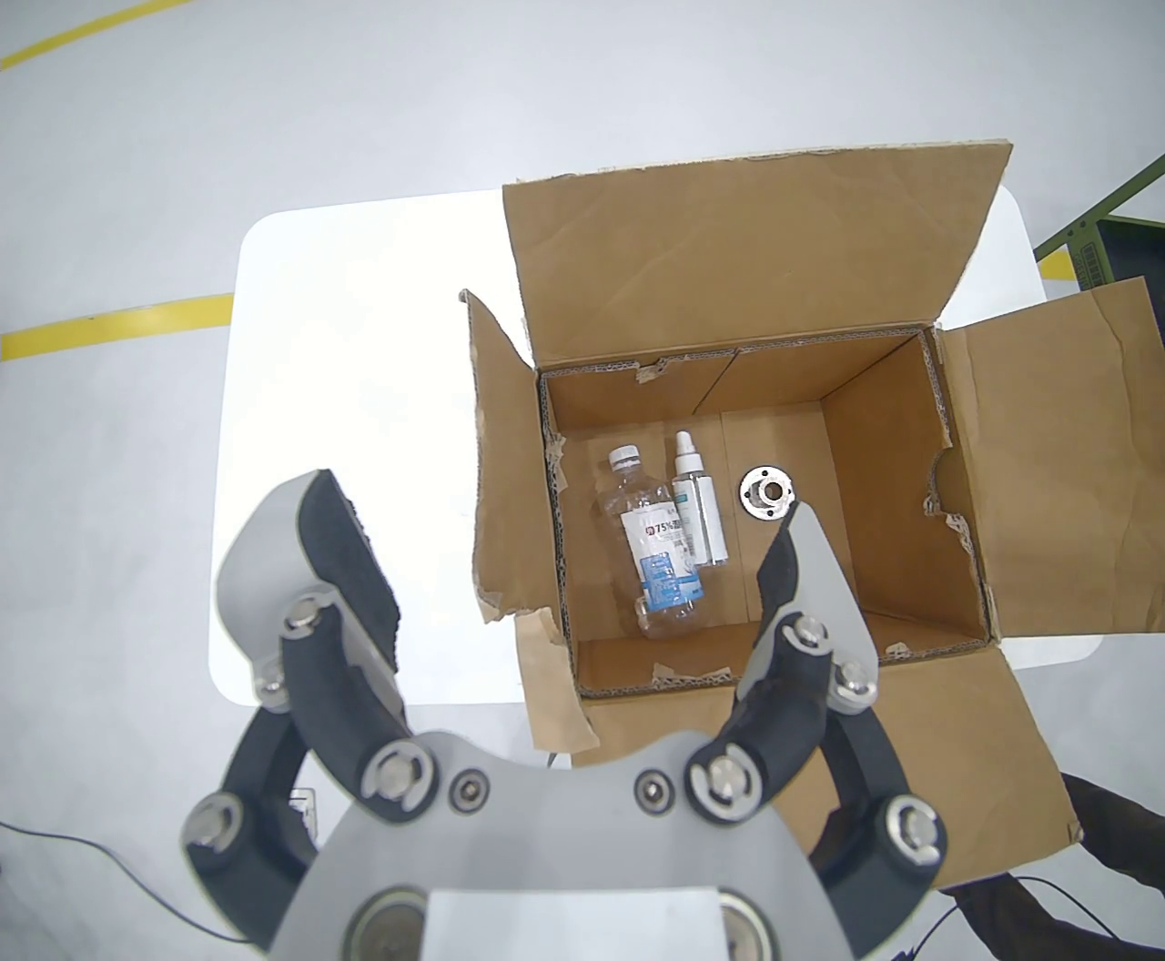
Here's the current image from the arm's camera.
Q: Someone directly in front of the camera, looking back at it, wants to face the brown cardboard box seen at (980, 475). Should they turn left or right?
A: Left
Q: Does dragging the brown cardboard box seen at (980, 475) rightward take it away from the middle of the image?
A: Yes
